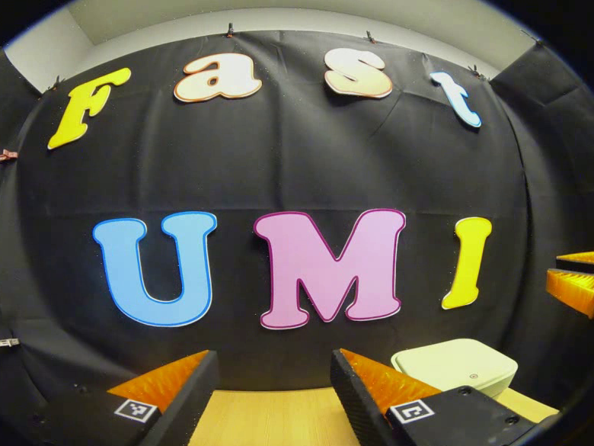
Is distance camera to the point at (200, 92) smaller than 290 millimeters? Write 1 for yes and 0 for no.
0

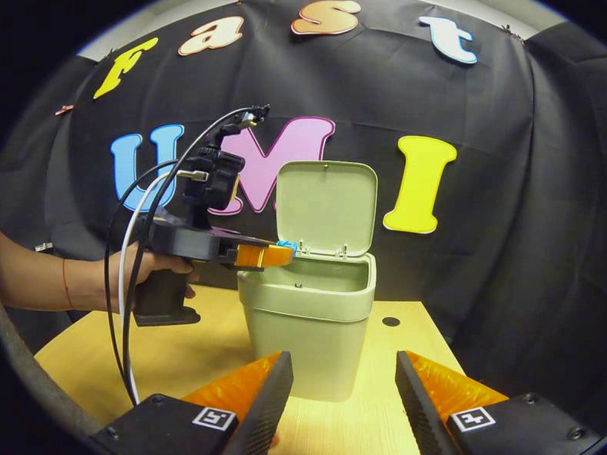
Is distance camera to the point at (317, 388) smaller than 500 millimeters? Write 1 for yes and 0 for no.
1

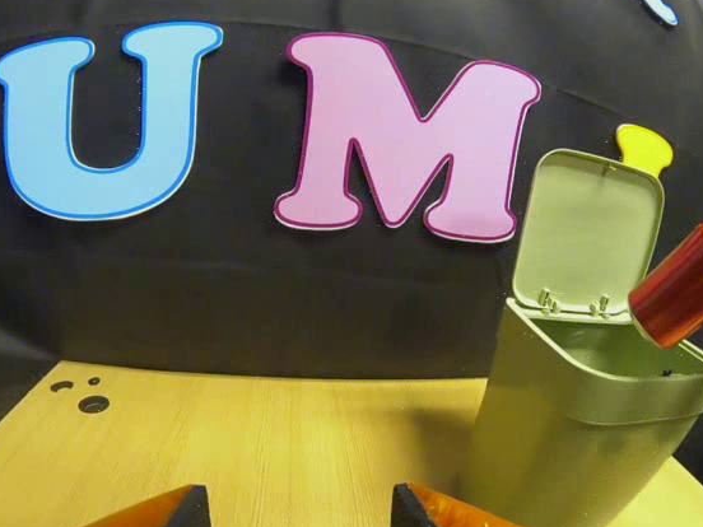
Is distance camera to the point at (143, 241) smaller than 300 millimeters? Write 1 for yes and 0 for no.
0

